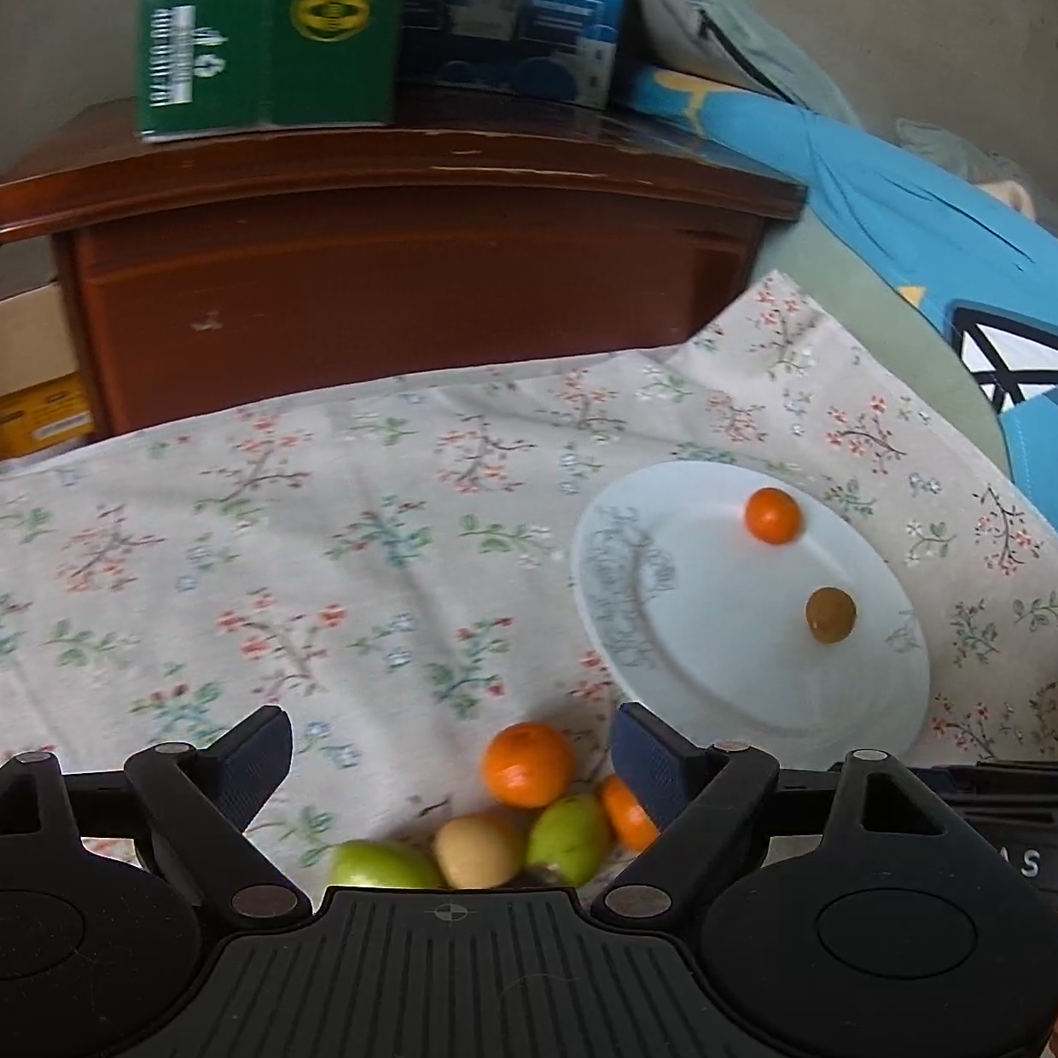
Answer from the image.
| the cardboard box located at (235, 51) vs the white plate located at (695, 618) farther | The white plate |
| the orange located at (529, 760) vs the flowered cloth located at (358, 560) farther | The flowered cloth |
